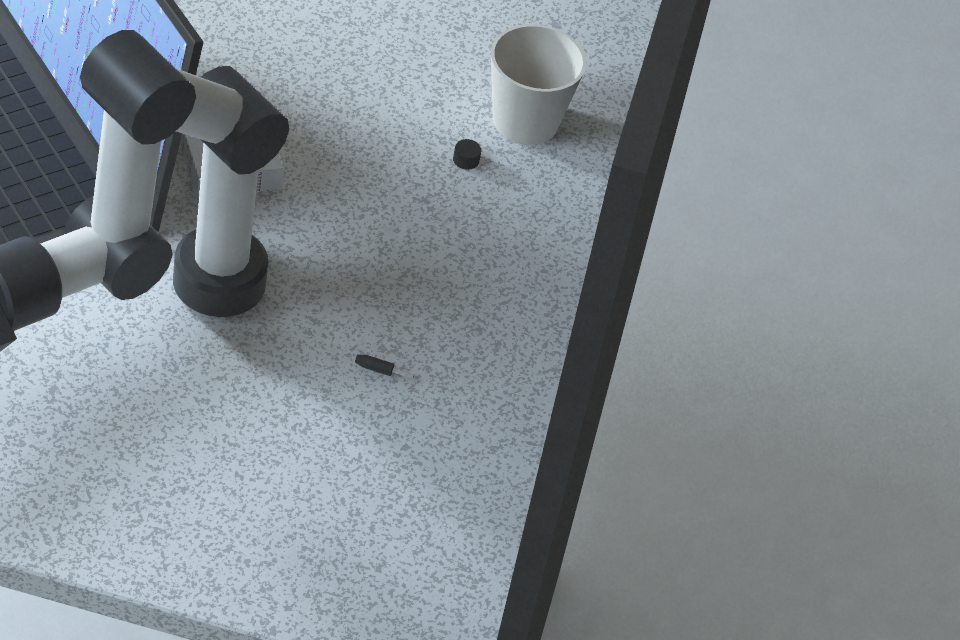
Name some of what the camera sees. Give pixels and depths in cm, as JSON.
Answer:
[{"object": "plug", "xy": [380, 366], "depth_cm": 214.7}, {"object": "cup", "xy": [533, 81], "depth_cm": 236.4}]

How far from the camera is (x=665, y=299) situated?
11.540ft

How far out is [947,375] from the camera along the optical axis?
349.6cm

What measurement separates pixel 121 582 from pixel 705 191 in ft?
5.880

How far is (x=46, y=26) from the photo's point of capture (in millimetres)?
2280

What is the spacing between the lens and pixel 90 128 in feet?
7.393

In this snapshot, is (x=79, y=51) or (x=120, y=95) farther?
(x=79, y=51)

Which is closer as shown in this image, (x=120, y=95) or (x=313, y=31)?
(x=120, y=95)

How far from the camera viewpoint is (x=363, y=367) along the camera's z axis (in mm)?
2152

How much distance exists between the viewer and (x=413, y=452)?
2.107m

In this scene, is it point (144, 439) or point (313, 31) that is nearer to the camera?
point (144, 439)

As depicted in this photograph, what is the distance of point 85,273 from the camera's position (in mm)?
2005

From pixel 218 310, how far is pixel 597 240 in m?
0.637

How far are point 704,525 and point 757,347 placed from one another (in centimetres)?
30.2

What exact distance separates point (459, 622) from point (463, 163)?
463mm

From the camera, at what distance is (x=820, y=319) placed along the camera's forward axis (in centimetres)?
353.1

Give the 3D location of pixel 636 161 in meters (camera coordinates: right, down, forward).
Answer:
(0.088, -0.089, 1.543)

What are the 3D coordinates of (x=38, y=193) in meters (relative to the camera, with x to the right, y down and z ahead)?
(-0.357, -0.102, 2.213)
